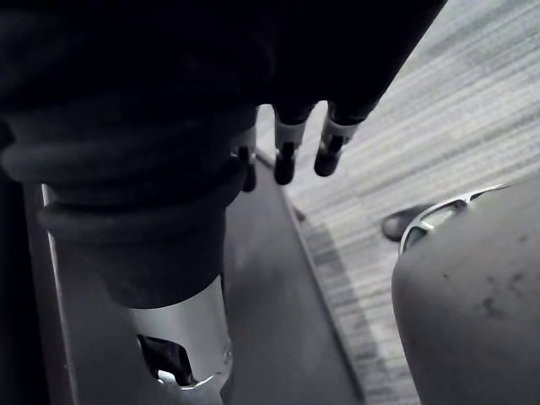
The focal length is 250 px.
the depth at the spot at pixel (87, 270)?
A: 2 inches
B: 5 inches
B
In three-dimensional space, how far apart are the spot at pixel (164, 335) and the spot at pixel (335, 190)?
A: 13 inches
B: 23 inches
B
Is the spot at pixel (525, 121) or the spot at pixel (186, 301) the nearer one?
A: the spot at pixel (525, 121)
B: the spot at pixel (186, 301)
B
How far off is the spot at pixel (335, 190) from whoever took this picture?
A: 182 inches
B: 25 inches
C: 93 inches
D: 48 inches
B
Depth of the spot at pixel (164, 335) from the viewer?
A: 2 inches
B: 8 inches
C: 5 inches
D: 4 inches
D
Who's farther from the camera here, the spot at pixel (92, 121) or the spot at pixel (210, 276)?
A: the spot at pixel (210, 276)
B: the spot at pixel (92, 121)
A
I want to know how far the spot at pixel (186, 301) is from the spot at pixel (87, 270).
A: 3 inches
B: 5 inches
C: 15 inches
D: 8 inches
A
